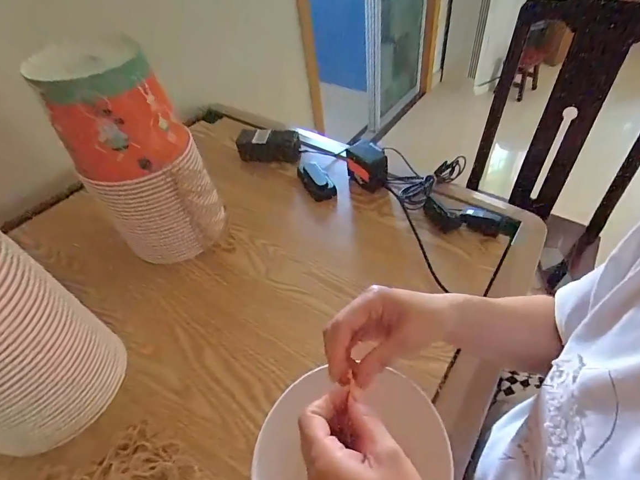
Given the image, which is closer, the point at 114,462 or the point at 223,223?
the point at 114,462

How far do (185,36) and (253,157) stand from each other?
1.049 ft

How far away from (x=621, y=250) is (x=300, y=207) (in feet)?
1.706

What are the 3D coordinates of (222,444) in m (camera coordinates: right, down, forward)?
(-0.113, 0.241, 0.442)

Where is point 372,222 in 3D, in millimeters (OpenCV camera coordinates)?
(101, -33, 671)

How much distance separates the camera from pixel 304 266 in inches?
24.14

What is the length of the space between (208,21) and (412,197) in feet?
1.864

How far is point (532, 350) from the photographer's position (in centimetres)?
35.8

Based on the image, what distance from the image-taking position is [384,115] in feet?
6.167

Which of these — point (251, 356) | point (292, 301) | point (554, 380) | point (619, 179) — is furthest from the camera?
point (619, 179)

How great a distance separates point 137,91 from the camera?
1.573ft

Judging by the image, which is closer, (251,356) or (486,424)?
(486,424)

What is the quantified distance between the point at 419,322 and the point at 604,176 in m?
1.095

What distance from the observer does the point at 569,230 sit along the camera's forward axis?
3.577 feet

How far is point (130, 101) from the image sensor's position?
0.476 meters

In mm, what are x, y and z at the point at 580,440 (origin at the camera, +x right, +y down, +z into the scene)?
(199, 154, 256)

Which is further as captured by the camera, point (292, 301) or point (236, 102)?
point (236, 102)

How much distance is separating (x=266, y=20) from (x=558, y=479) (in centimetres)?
84.3

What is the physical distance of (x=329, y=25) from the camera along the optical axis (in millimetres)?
887

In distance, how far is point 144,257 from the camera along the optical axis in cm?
64.4

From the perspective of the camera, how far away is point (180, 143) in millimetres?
556

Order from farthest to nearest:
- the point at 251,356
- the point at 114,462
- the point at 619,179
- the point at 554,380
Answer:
1. the point at 619,179
2. the point at 251,356
3. the point at 114,462
4. the point at 554,380

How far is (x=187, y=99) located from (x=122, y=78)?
0.603 meters
